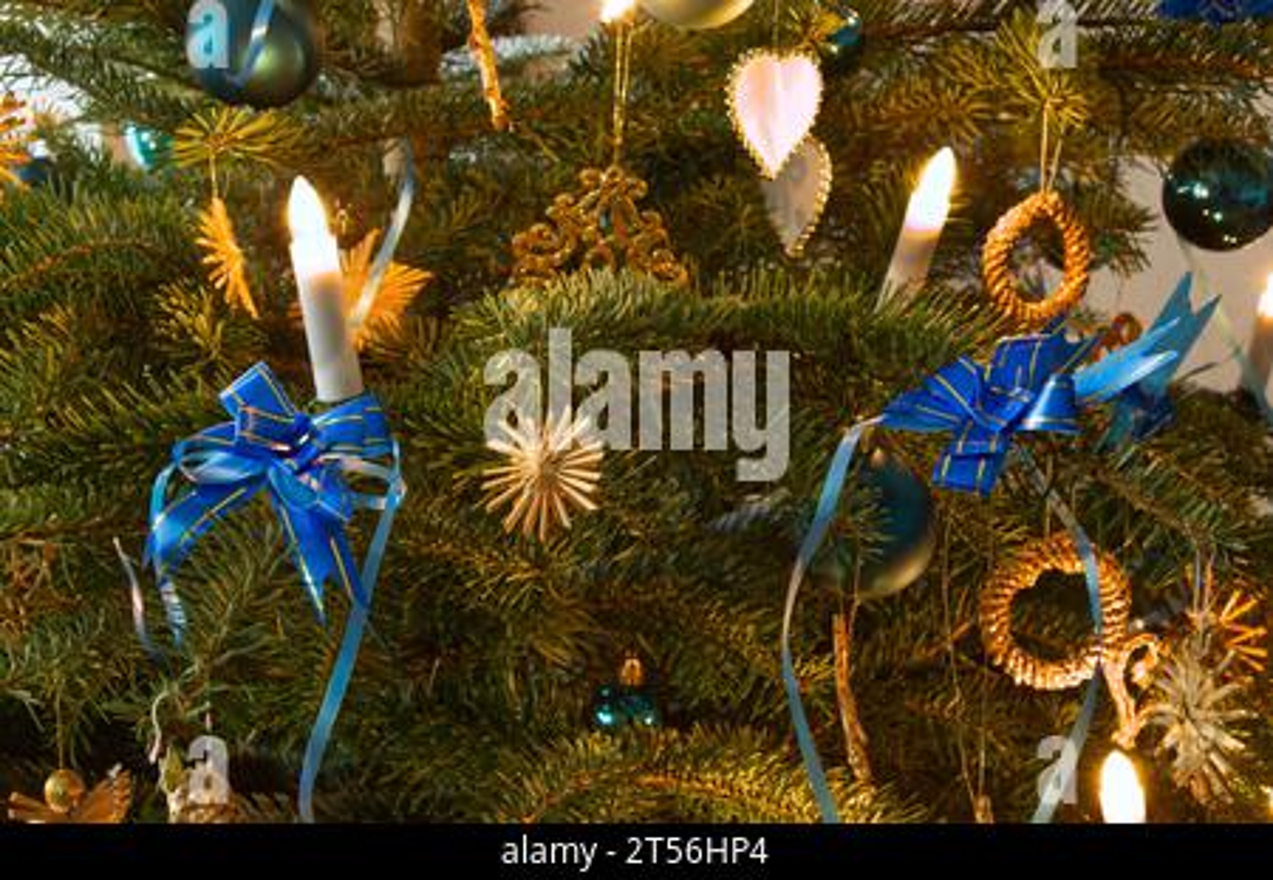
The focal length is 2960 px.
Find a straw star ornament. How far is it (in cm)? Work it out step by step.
Position in the image: (544, 473)
Edge pixels: (504, 527), (586, 420)
Size in the image = sqrt((586 - 504)**2 + (527 - 420)**2) = 135 px
Actual size ~ 5.7 cm
Distance = focal length * actual size / size in the image = 2960 * 5.7 / 135 = 125.0 cm
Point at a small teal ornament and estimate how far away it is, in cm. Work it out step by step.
Position in the image: (895, 524)
Edge pixels: (895, 456), (898, 592)
Size in the image = sqrt((898 - 895)**2 + (592 - 456)**2) = 136 px
Actual size ~ 6.0 cm
Distance = focal length * actual size / size in the image = 2960 * 6.0 / 136 = 130.6 cm
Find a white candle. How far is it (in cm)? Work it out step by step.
Position in the image: (323, 298)
Edge pixels: (301, 179), (340, 400)
Size in the image = sqrt((340 - 301)**2 + (400 - 179)**2) = 224 px
Actual size ~ 9.7 cm
Distance = focal length * actual size / size in the image = 2960 * 9.7 / 224 = 128.2 cm
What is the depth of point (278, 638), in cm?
131.4
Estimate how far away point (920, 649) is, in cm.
143.3
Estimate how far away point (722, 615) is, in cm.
134.7
